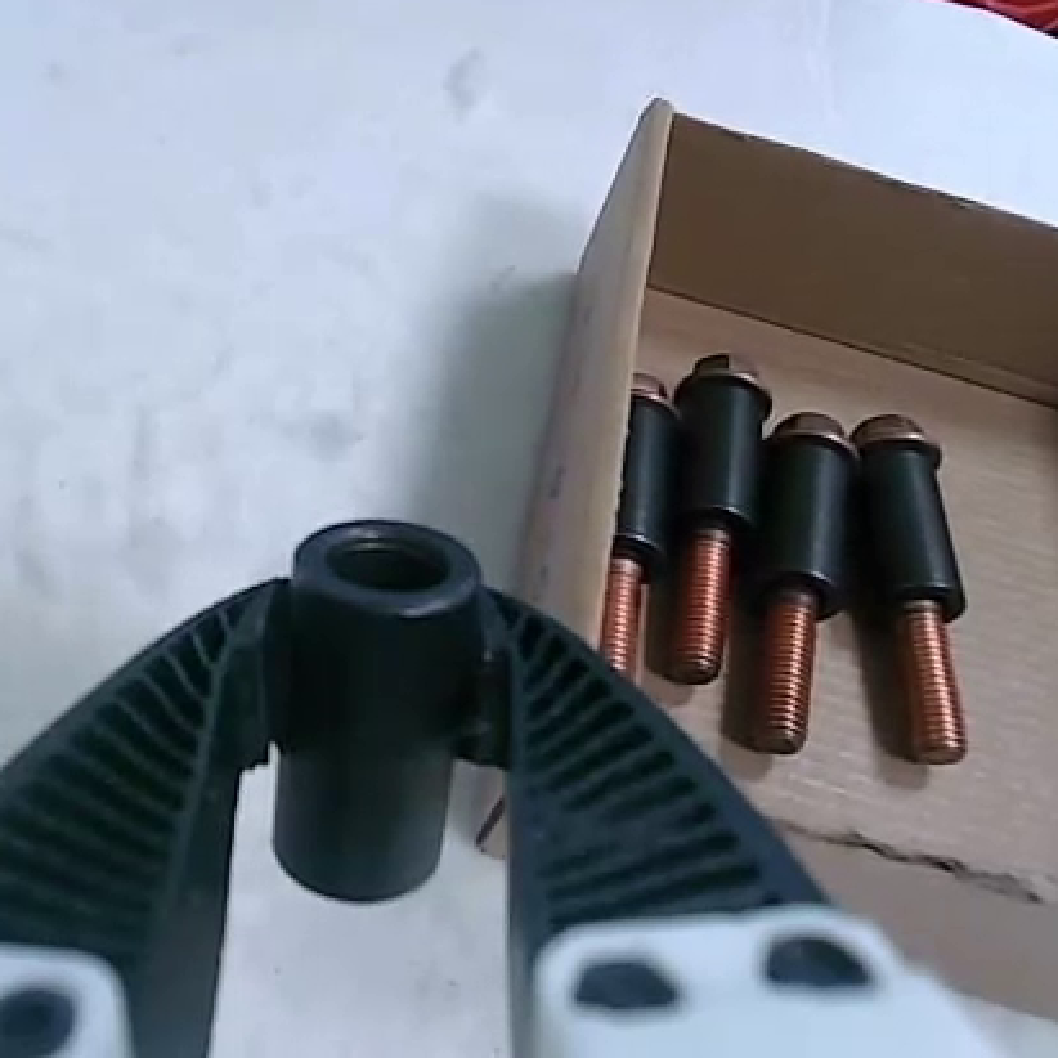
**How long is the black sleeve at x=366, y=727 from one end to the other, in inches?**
1.7 inches.

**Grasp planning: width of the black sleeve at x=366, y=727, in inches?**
0.9 inches.

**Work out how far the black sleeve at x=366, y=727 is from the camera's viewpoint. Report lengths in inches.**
4.9 inches.

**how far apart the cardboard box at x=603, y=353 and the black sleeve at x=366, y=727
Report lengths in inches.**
4.1 inches.

